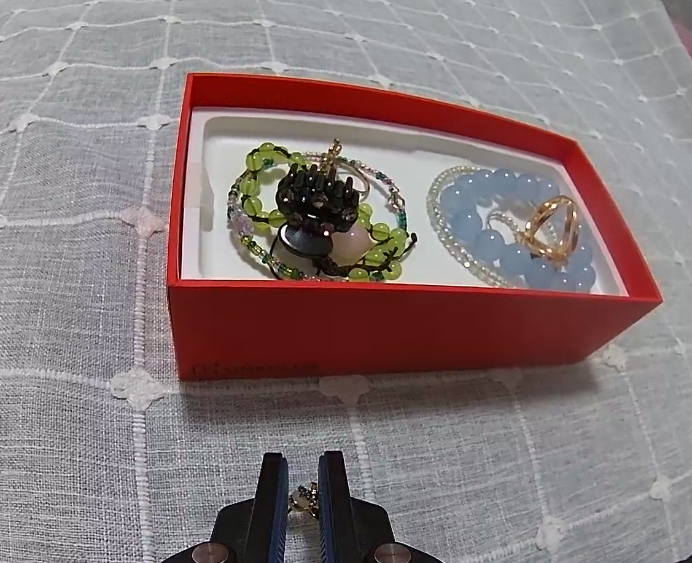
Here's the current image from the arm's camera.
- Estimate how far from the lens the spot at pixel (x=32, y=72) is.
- 214 millimeters
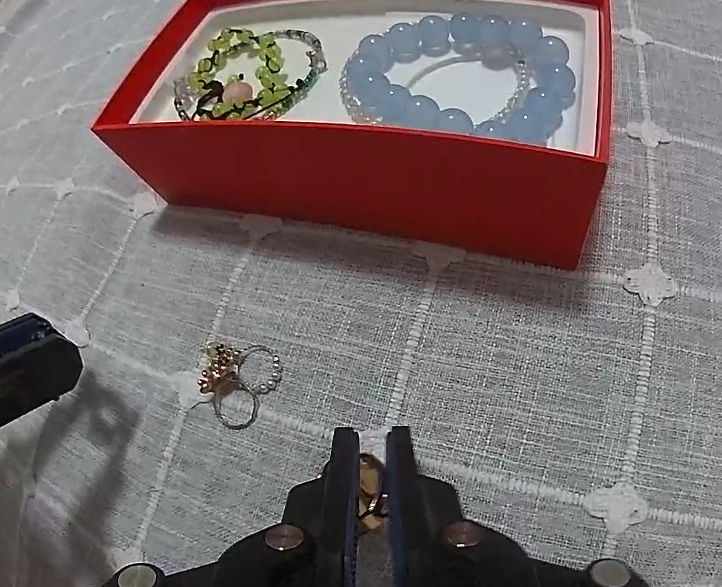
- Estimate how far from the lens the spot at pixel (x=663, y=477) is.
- 106 millimeters
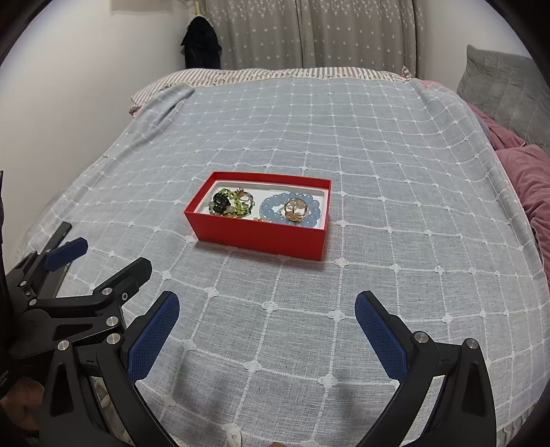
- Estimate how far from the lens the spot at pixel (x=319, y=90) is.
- 655 millimeters
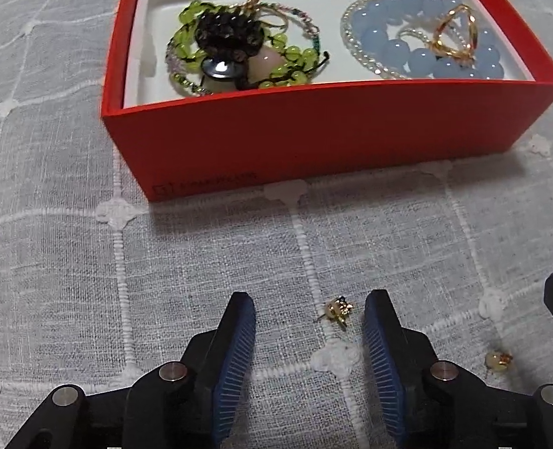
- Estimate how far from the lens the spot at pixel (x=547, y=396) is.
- 59 millimeters
